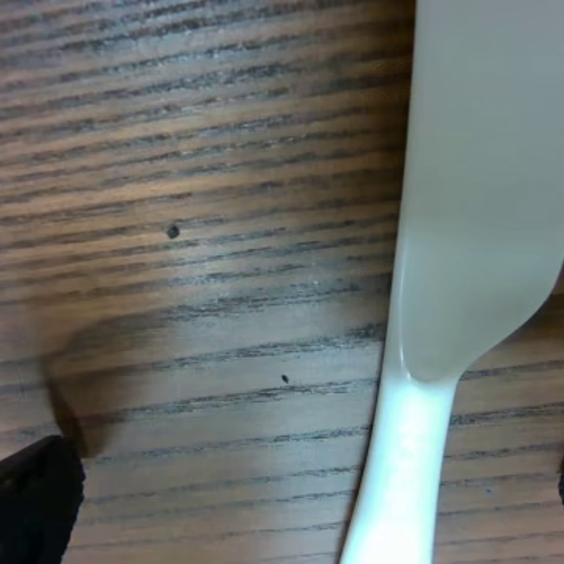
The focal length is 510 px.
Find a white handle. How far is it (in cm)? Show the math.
Pixel: (389, 538)
Endpoints: (369, 456), (440, 471)
Apparent span = sqrt((440 - 369)^2 + (471 - 456)^2) = 73 px
Actual span ≈ 1.4 cm
Depth = focal length * actual span / apparent span = 510 * 1.4 / 73 = 9.8 cm
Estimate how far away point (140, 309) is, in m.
0.08
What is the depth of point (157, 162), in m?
0.07
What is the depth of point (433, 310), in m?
0.08
